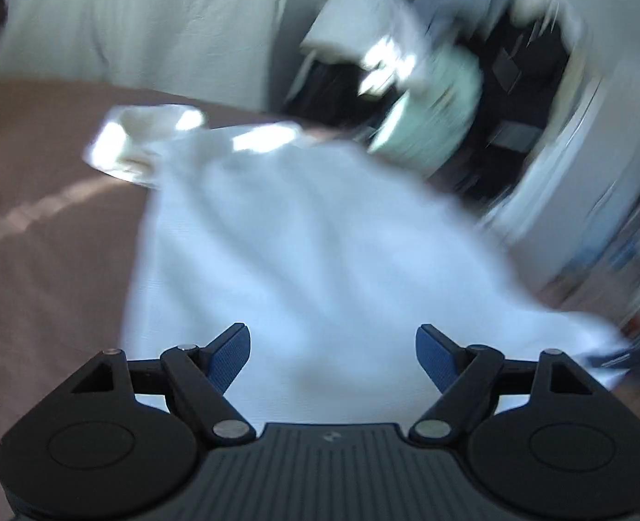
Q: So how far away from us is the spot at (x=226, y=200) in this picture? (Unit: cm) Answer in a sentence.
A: In this image, the depth of the spot at (x=226, y=200) is roughly 33.6 centimeters.
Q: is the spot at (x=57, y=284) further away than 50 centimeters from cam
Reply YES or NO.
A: NO
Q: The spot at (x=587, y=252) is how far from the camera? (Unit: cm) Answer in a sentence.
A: The spot at (x=587, y=252) is at a depth of 239.5 centimeters.
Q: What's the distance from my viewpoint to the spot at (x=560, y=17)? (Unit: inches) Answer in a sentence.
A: Measured from the camera, the spot at (x=560, y=17) is 40.6 inches away.
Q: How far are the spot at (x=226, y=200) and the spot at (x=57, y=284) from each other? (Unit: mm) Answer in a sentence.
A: From the spot at (x=226, y=200) to the spot at (x=57, y=284) it is 186 millimeters.
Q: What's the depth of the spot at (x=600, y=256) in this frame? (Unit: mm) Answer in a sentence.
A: From the lens, the spot at (x=600, y=256) is about 2307 millimeters away.
